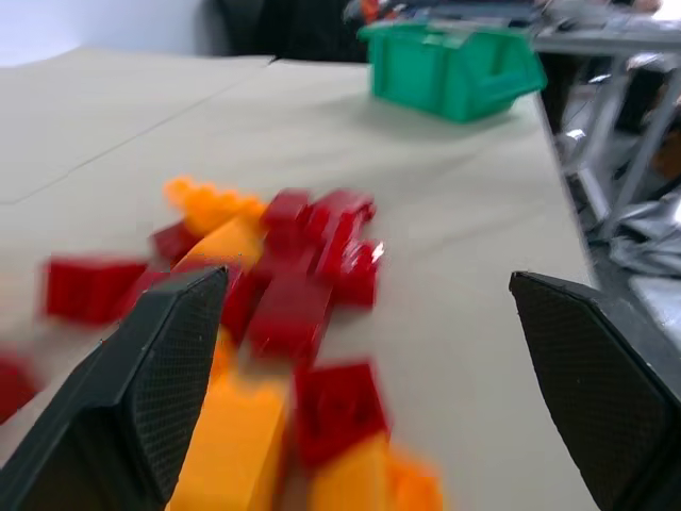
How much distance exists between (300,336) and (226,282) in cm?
7.6

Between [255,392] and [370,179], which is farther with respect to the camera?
[370,179]

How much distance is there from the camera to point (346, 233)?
22.6cm

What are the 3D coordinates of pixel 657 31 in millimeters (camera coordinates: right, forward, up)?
(749, 979, 534)

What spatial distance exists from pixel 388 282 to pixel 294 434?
103 millimetres

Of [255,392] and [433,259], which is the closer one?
[255,392]

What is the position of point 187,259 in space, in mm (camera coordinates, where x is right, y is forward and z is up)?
(-72, 199, -1)

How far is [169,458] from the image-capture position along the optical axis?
0.069 metres

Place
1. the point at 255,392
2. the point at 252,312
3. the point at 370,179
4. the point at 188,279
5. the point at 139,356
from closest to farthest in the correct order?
the point at 139,356 < the point at 188,279 < the point at 255,392 < the point at 252,312 < the point at 370,179

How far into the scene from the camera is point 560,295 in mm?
82

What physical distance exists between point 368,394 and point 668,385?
0.094 metres

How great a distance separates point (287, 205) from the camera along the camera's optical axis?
23.4 cm

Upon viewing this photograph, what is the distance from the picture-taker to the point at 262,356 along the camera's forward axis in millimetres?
179

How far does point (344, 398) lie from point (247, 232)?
117 mm

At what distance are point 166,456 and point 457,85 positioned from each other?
44.0cm

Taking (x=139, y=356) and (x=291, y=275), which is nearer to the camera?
(x=139, y=356)

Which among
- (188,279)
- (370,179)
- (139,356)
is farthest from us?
(370,179)

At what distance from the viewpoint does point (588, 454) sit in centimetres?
7.4

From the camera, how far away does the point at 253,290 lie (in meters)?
0.202

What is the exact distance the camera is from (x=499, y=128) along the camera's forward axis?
435 millimetres

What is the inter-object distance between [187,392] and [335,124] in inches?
16.14

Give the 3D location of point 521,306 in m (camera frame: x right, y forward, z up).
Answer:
(0.043, 0.099, -0.012)

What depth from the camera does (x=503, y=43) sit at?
1.416ft
